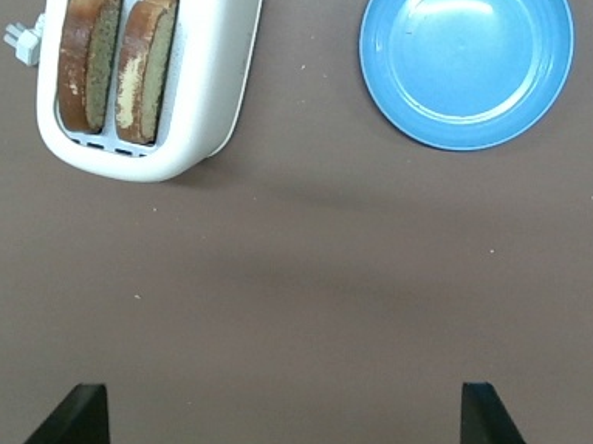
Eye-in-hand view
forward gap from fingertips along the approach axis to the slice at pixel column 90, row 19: 22.3 centimeters.
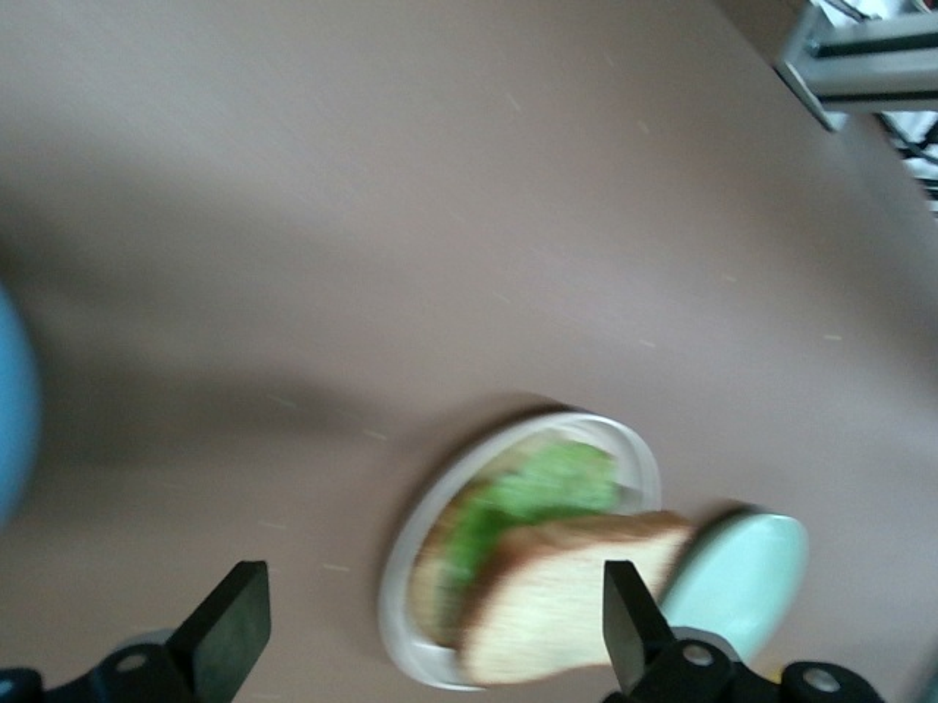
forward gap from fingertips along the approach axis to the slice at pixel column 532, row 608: 12.9 centimeters.
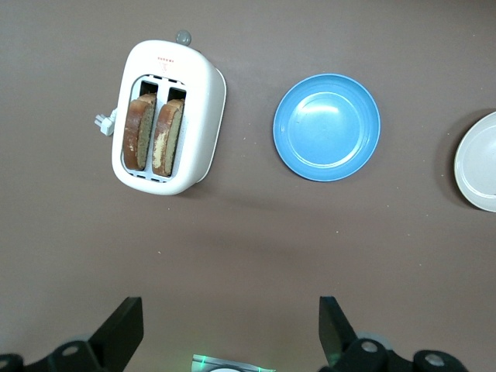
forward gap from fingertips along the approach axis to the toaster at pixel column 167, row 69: 27.3 centimeters.
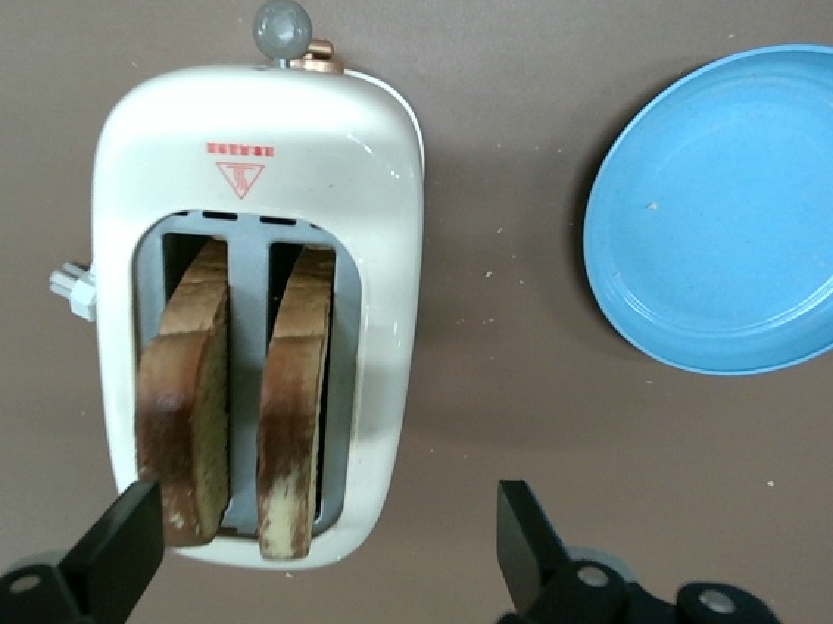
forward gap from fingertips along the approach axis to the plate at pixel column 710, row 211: 19.4 centimeters.
